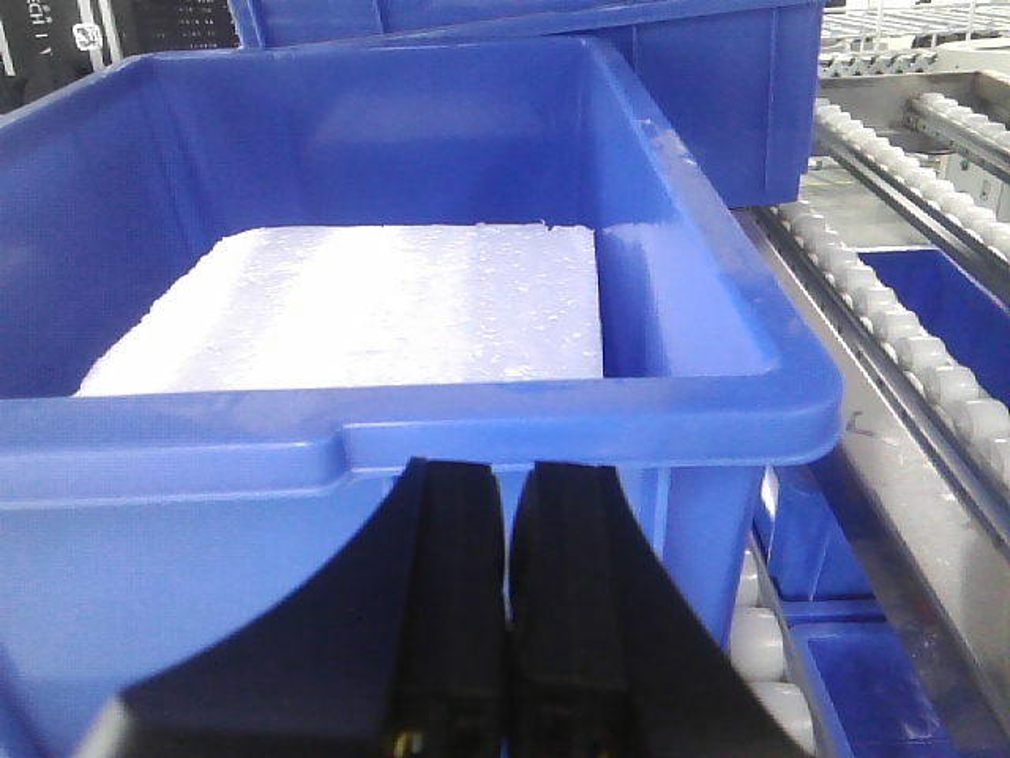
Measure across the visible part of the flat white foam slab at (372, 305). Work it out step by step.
Real size ≈ 23.6 cm
Edges: (147, 313), (598, 297)
Size in pixels = √((598 - 147)² + (313 - 297)²) = 451 px
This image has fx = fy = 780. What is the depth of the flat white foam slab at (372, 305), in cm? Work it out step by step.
Distance from the camera = focal length · real size / size in pixels = 780 · 23.6 / 451 = 40.8 cm
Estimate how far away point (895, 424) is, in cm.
38.9
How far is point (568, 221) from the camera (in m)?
0.615
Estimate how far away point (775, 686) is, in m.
0.308
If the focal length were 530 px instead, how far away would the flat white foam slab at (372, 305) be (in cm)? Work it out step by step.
Distance from the camera = focal length · real size / size in pixels = 530 · 23.6 / 451 = 27.7 cm
